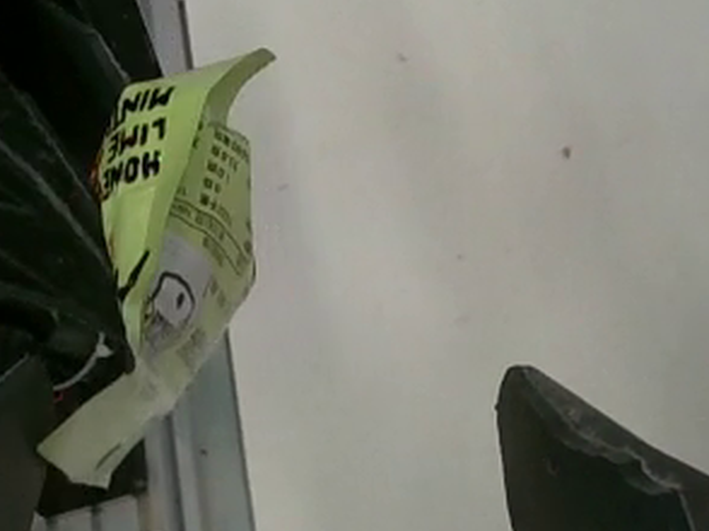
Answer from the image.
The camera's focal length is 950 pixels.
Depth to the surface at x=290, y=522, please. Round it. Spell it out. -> forty-nine centimetres
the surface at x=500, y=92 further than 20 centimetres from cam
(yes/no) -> yes
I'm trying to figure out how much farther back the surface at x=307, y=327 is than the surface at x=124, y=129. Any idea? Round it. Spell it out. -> thirty-four centimetres
